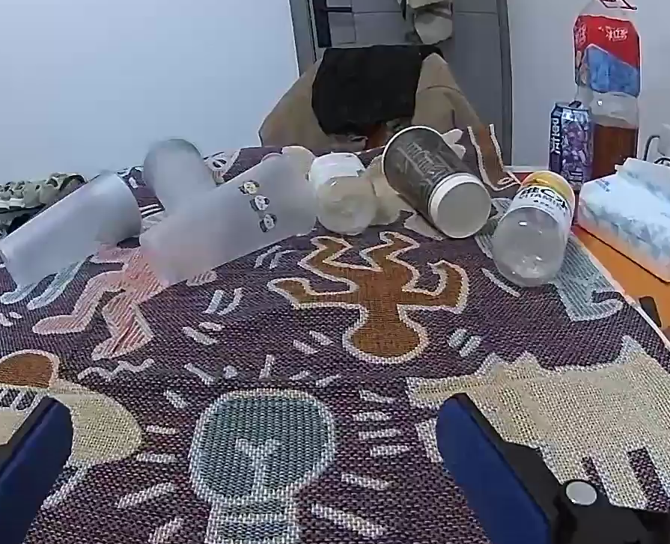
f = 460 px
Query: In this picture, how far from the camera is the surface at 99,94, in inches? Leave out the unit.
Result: 66.7
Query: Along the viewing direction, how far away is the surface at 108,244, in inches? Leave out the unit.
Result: 18.2
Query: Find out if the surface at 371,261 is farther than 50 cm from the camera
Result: No.
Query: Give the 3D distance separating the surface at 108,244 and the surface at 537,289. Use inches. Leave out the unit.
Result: 17.1
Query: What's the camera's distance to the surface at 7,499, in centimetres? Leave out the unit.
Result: 6.5
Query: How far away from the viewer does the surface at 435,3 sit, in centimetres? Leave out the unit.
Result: 146.7
